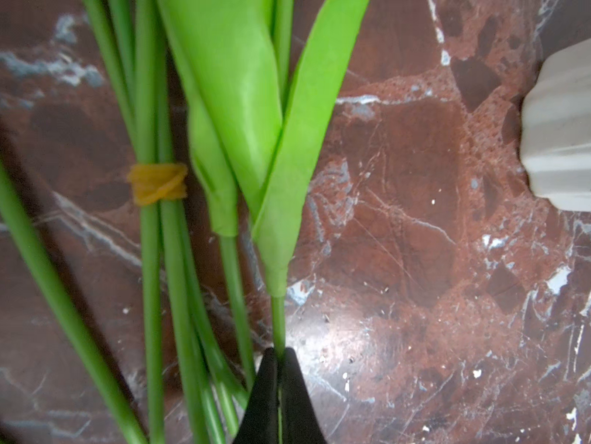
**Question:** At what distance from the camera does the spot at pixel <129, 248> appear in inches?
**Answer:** 3.3 inches.

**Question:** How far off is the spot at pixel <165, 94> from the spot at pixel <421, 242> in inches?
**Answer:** 4.9 inches.

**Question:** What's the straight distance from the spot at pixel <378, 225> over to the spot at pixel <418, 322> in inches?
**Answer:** 2.1 inches.

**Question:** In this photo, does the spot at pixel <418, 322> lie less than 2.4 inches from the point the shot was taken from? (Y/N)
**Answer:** N.

